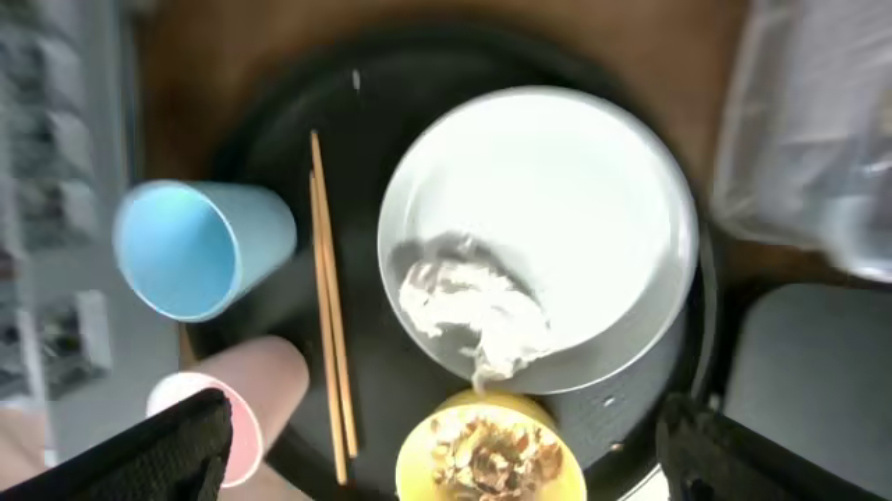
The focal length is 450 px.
- Given the gripper's current pointing direction, how far ahead of the fingertips is the blue cup at column 195, row 251?
- That'd be 19.9 cm.
- How long is a straight line from the fingertips to the pink cup at column 269, row 379?
- Roughly 24.7 cm.
- Given the gripper's current pointing direction, how far ahead of the fingertips is the pale plate at column 559, row 181?
- 20.9 cm forward.
- Which way must you shift to be aligned with the blue cup at column 195, row 251: left or right?
- Should be left.
- What's the sideways correction so the jaws line up with the pale plate at column 559, row 181?
- Approximately 7.4 cm right.
